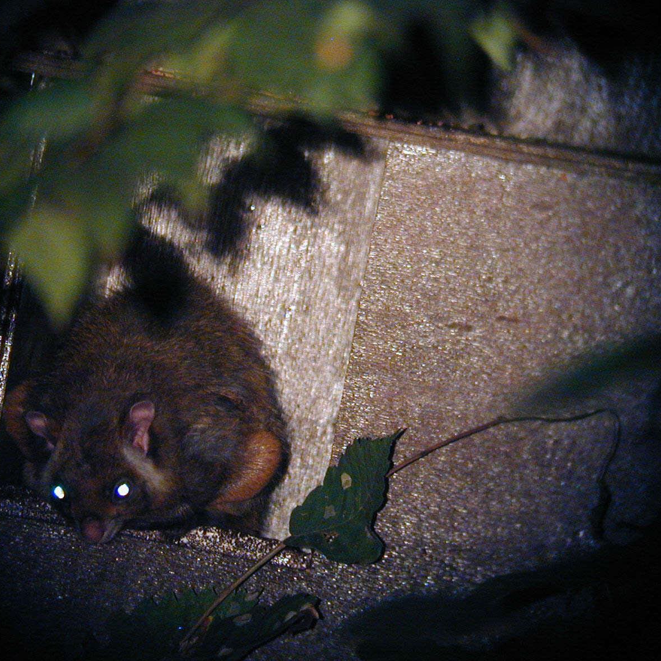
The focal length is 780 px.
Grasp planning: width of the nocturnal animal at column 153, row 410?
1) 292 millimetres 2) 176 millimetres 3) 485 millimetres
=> 2
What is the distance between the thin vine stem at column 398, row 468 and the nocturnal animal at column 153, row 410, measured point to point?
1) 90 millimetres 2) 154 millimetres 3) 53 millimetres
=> 2
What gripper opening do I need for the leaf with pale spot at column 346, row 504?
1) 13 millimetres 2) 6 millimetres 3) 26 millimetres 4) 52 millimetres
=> 4
